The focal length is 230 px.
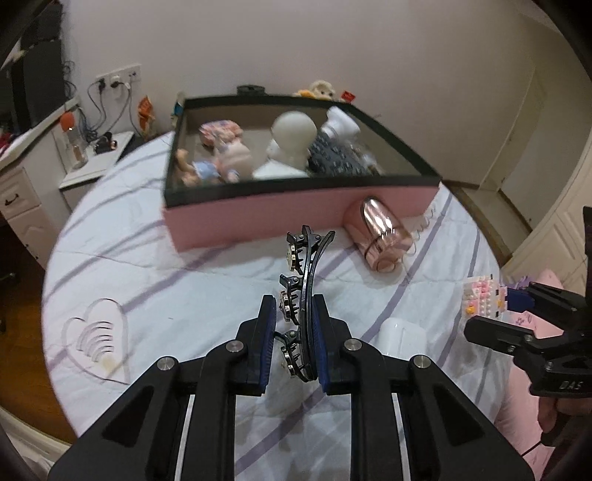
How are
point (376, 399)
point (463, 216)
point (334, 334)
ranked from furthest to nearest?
1. point (463, 216)
2. point (334, 334)
3. point (376, 399)

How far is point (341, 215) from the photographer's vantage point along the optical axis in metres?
0.206

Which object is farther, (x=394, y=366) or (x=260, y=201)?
(x=260, y=201)

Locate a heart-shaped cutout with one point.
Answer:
(98, 336)

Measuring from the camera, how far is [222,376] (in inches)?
2.50

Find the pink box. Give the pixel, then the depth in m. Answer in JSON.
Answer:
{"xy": [259, 219], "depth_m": 0.177}

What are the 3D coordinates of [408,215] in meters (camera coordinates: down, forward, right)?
(-0.033, 0.246, 0.141)

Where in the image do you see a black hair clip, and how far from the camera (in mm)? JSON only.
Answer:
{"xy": [301, 281], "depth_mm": 126}

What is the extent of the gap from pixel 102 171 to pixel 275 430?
3.242ft

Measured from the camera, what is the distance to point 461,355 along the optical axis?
141 mm

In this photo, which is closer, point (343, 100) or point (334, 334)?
point (334, 334)

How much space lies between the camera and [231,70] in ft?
2.697

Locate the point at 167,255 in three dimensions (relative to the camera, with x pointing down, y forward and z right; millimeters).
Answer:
(10, 165, -99)

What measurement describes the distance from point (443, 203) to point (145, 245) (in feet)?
1.255

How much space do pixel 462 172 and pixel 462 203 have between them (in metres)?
0.380

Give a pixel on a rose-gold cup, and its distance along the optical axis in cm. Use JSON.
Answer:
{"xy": [380, 236], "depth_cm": 17.6}

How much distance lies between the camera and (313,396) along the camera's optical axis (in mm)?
118

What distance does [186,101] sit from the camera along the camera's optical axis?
0.263 m

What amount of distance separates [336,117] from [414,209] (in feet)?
0.557

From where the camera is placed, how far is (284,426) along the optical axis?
103 millimetres

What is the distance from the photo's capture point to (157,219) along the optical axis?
0.614ft
